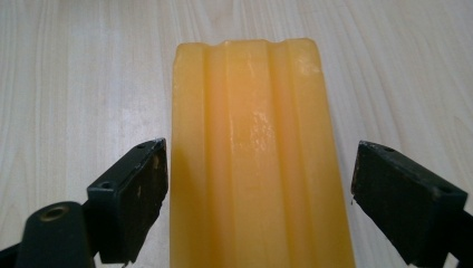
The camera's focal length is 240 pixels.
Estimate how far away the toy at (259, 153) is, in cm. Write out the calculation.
Actual size ~ 7.0 cm
Edges: (172, 153), (336, 153)
Apparent size = 336 - 172 = 164 px
Distance = focal length * actual size / apparent size = 240 * 7.0 / 164 = 10.2 cm
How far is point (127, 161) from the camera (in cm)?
7.8
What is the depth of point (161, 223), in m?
0.177
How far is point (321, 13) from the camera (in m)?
0.226
